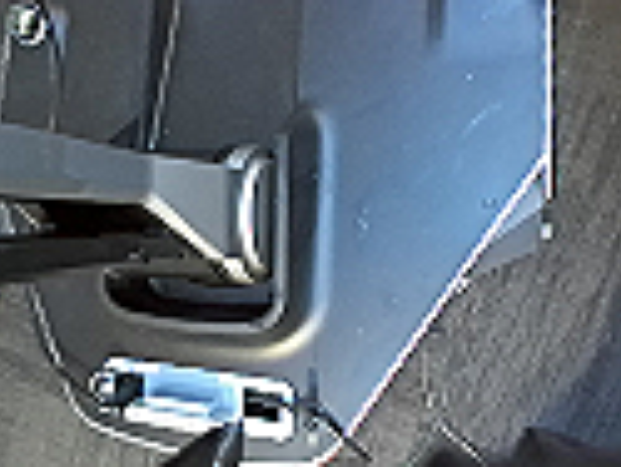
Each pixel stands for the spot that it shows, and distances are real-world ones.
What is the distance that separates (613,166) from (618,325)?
20.4 centimetres

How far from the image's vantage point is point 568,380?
1.891ft

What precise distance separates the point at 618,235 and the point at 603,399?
8.46 inches

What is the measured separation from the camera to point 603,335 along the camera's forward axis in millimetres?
563

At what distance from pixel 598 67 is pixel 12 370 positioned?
1.207m

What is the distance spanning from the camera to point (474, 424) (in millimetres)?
615

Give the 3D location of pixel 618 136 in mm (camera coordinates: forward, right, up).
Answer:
(549, 389, 122)

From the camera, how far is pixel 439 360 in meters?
0.624

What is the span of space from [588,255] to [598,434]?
0.237 meters

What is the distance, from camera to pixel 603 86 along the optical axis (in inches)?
21.72

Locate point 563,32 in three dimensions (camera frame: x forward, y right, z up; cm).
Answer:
(56.4, 32.8, 26.1)

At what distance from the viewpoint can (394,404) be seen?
2.125ft

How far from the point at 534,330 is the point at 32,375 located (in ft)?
3.211

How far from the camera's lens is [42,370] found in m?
0.911

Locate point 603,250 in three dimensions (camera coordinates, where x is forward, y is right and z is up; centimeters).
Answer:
(56.0, 37.8, -2.3)

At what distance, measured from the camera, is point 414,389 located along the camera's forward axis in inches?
25.09

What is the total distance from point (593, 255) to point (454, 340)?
211 millimetres

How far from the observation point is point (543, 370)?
1.919ft
